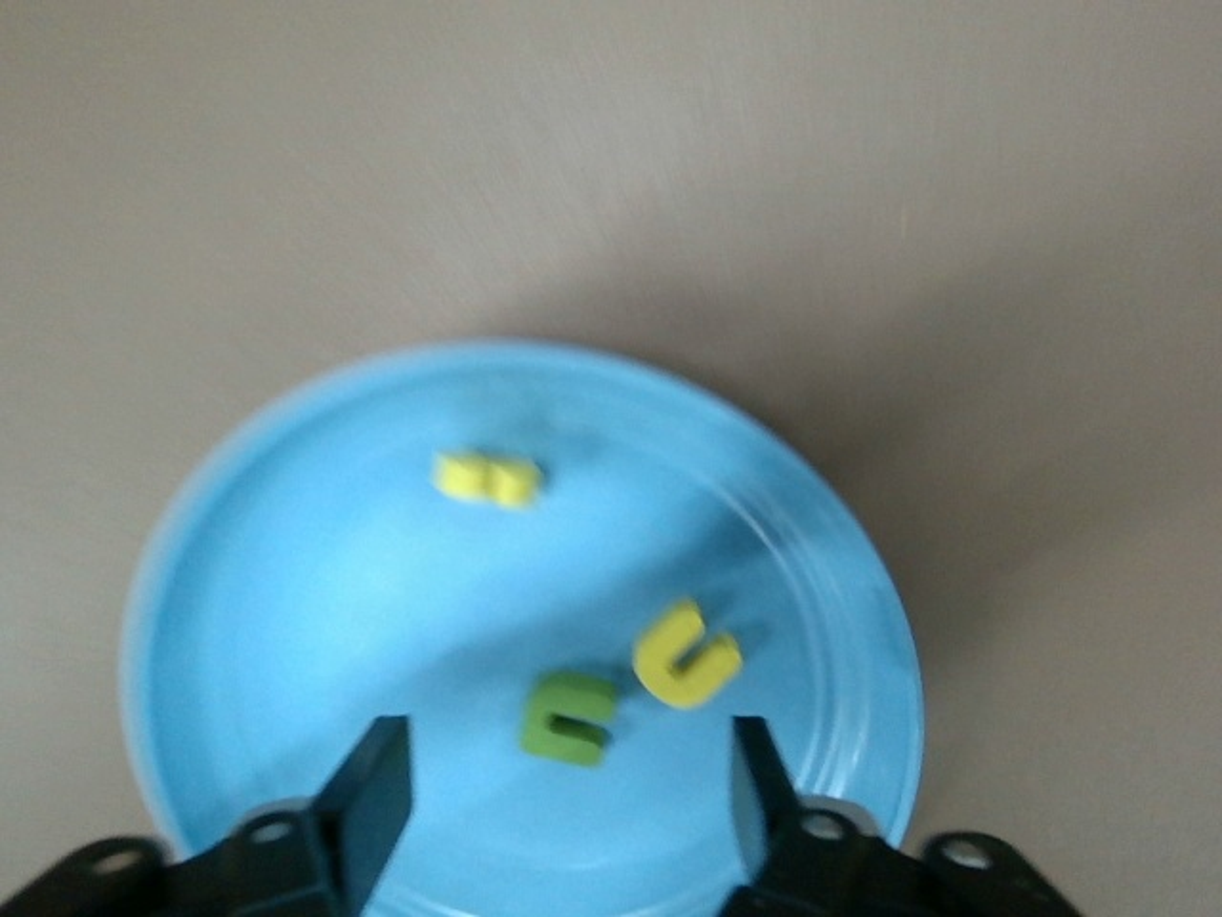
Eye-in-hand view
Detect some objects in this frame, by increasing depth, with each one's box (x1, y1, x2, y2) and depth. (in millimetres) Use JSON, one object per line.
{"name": "yellow foam letter", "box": [433, 453, 542, 508], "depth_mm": 176}
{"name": "yellow foam letter", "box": [634, 600, 743, 709], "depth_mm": 192}
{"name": "blue plate", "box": [124, 342, 922, 917], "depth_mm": 195}
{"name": "green foam letter", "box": [519, 671, 617, 766], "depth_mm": 198}

